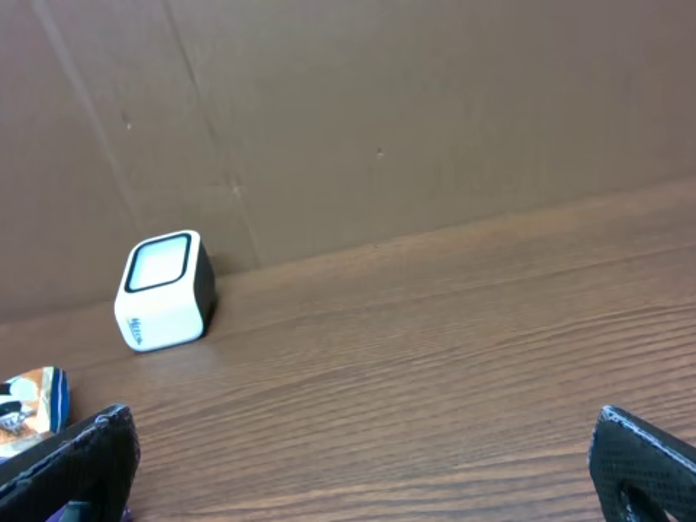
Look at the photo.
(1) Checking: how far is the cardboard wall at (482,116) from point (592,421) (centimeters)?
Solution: 38.8 centimeters
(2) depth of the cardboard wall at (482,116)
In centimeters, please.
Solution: 56.8 centimeters
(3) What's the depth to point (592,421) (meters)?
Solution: 0.300 meters
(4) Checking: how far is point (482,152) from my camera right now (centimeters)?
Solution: 58.7 centimeters
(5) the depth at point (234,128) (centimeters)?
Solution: 58.5 centimeters
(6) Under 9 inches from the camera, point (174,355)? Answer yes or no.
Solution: no
